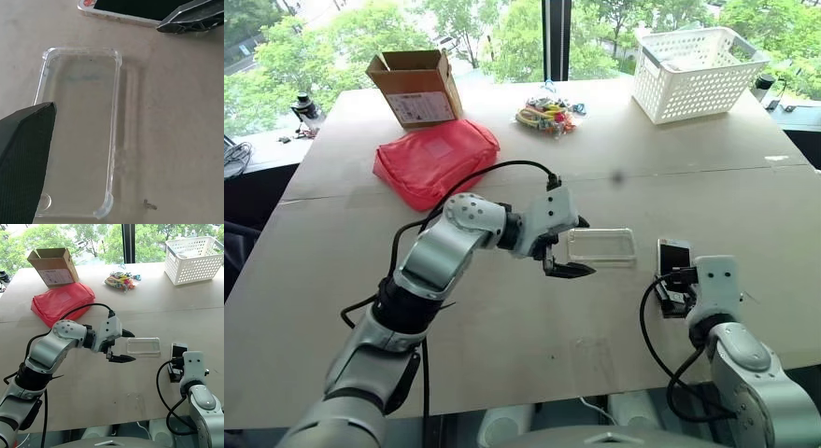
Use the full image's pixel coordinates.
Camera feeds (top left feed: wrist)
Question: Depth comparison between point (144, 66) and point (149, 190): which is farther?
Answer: point (144, 66)

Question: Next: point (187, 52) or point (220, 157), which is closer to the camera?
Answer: point (220, 157)

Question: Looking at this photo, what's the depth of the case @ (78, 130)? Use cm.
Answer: 19

